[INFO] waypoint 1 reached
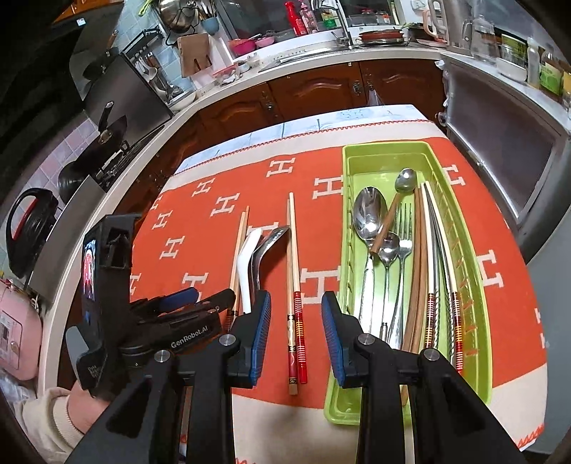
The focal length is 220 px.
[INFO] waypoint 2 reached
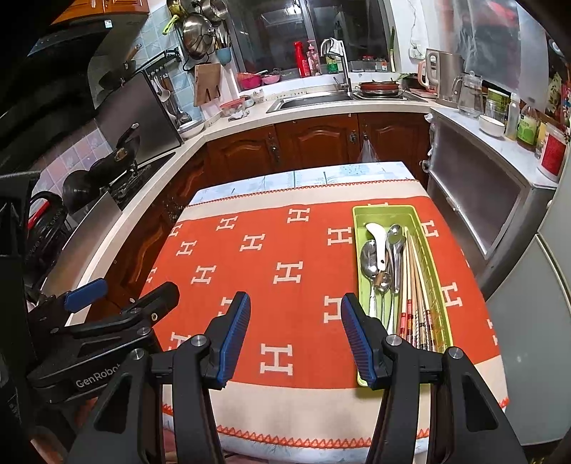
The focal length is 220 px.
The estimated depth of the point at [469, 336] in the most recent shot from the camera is 22 cm.
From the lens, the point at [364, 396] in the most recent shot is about 21 cm away.
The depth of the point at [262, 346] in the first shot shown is 8 cm.
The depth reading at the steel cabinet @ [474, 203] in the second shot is 57 cm.
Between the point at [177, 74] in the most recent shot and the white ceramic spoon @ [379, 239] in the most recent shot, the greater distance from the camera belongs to the point at [177, 74] in the most recent shot.
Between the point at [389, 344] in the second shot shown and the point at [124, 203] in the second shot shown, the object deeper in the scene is the point at [124, 203] in the second shot shown.
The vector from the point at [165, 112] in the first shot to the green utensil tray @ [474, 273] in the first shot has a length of 113 cm.
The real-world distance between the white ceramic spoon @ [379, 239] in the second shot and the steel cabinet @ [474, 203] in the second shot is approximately 57 cm.
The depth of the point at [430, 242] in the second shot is 35 cm.
